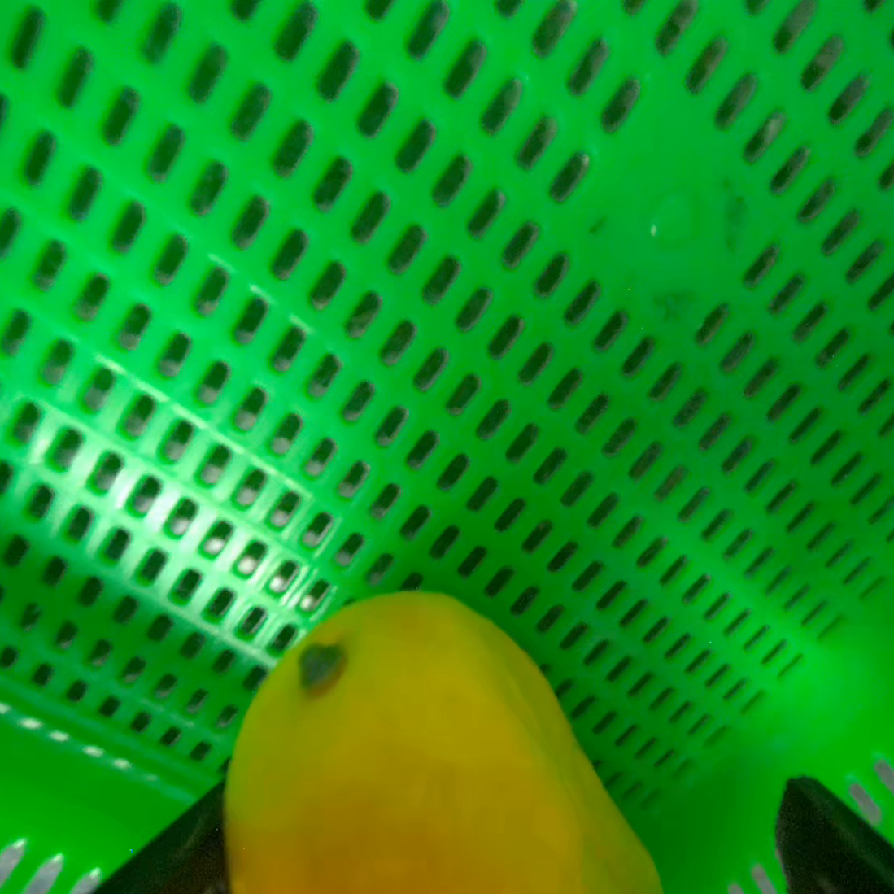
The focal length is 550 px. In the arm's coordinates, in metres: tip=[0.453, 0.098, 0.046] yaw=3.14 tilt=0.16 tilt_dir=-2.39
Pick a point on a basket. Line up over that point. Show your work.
Basket: at (782, 340)
Going straight down, the gripper lands at: (518, 690)
Gap right in the image ≈ 0.047 m
Gap up in the image ≈ 0.070 m
Image right, in the arm's axes = (cos(yaw), sin(yaw)) = (cos(3.14), sin(3.14)) = (-1.000, 0.002)
Image up, in the arm's axes = (-sin(yaw), cos(yaw)) = (-0.002, -1.000)
Move = gap right · image right + gap up · image up = 0.047 · (-1.000, 0.002) + 0.070 · (-0.002, -1.000) = (-0.047, -0.070) m
Target = tip + move = (0.453, 0.098) + (-0.047, -0.070) = (0.406, 0.028) m
Length of the move = √((-0.047)² + (-0.070)²) = 0.084 m
Lined up before moving (within 0.02 m)? 0.084 ≥ 0.02, so no
